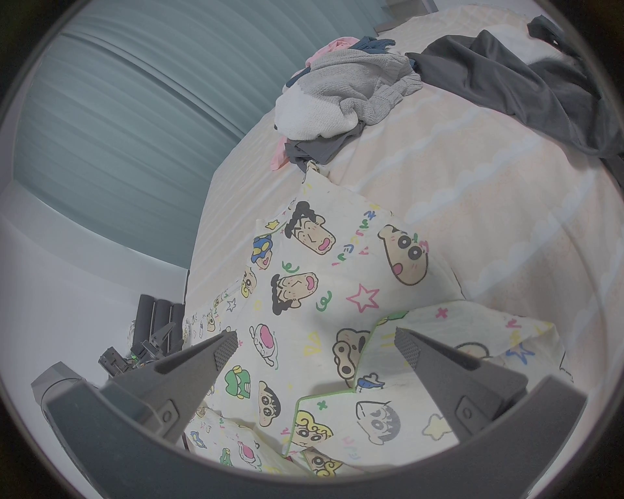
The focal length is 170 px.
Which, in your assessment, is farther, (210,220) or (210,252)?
(210,220)

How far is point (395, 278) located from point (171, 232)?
197.3cm

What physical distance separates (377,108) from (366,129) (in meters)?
0.04

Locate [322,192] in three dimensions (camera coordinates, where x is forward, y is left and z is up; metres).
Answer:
(0.169, -0.012, 0.060)

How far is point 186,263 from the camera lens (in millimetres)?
1763

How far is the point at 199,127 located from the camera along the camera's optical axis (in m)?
0.88

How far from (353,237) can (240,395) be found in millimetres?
245

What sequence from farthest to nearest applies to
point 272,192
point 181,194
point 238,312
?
point 181,194 > point 272,192 > point 238,312

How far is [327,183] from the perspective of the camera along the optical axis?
16.6 centimetres

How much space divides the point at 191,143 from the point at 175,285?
149.8 cm

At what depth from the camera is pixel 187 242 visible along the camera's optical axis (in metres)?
1.58

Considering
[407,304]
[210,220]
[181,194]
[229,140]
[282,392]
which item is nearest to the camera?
[407,304]

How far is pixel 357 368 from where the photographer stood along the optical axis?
115mm

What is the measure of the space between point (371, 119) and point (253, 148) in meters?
0.53

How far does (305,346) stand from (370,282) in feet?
0.29

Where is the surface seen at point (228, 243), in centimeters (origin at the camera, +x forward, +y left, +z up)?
(36.3, 19.0, 1.4)

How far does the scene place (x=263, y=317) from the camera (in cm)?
20.3

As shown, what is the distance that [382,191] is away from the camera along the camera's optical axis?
16.6cm

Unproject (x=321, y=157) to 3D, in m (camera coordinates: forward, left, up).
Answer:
(0.241, -0.016, 0.142)

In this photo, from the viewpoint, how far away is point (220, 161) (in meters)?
1.13

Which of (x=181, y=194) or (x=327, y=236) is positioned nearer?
(x=327, y=236)

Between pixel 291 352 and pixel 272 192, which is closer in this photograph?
pixel 291 352

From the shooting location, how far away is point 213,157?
42.78 inches
